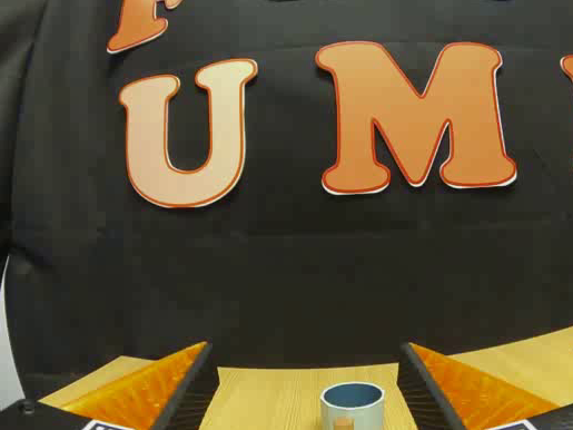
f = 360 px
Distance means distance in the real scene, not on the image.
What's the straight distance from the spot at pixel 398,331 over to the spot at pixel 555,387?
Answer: Around 33.1 cm
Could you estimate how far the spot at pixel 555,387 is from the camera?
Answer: Around 37.5 cm
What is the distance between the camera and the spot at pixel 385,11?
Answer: Around 59.5 cm
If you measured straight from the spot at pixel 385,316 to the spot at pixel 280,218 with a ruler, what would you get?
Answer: Around 28.9 cm
